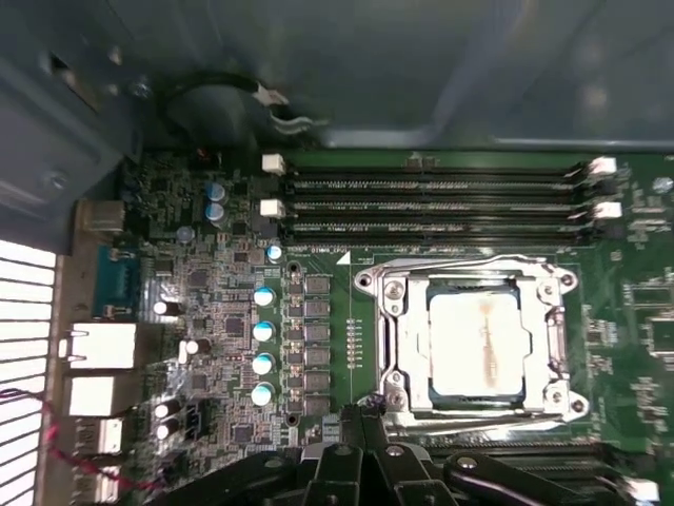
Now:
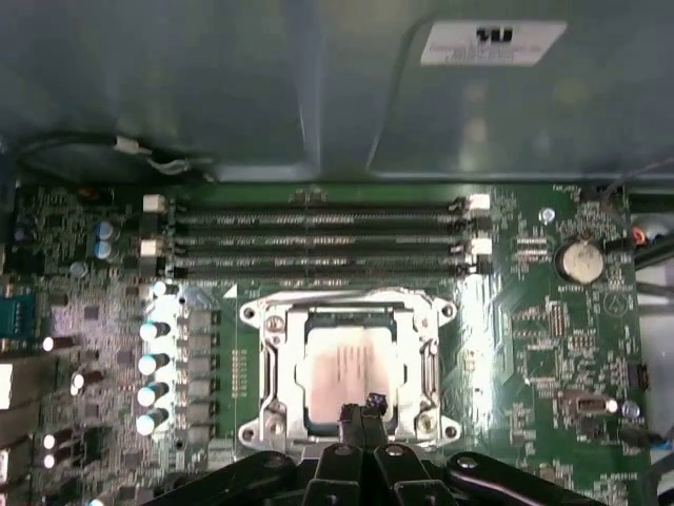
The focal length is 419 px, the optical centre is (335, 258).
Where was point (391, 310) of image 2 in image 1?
[512, 278]
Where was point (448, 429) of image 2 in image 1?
[575, 403]
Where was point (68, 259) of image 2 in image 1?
[175, 224]
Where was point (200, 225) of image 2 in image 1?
[313, 189]
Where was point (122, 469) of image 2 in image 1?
[232, 445]
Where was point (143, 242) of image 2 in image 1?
[264, 202]
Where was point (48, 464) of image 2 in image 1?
[161, 434]
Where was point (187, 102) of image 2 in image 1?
[360, 35]
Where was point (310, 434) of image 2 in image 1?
[434, 407]
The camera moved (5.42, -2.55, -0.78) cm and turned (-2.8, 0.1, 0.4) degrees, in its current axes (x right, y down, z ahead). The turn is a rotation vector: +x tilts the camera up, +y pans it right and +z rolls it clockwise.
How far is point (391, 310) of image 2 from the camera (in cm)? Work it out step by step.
Match in image 1: (512, 278)
Lens distortion: small
Without the rotation = (512, 278) rotated by (2.8, -0.1, -0.4) degrees = (511, 256)
Parallax in x = 511 - 391 = 120 px
Pixels from centre = 511 - 335 = 176 px
Depth = (focal length * move right - pixels from centre * move ahead) / parallax = (419 * 5.42 - 176 * (-0.78)) / 120 = (2270.98 - (-137.28)) / 120 = 2408.26 / 120 = 20.1 cm
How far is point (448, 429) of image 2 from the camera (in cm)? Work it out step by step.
Match in image 1: (575, 403)
Lens distortion: small
Without the rotation = (575, 403) rotated by (2.8, -0.1, -0.4) degrees = (571, 379)
Parallax in x = 571 - 448 = 123 px
Pixels from centre = 571 - 335 = 236 px
Depth = (focal length * move right - pixels from centre * move ahead) / parallax = (419 * 5.42 - 236 * (-0.78)) / 123 = (2270.98 - (-184.08)) / 123 = 2455.06 / 123 = 20.0 cm
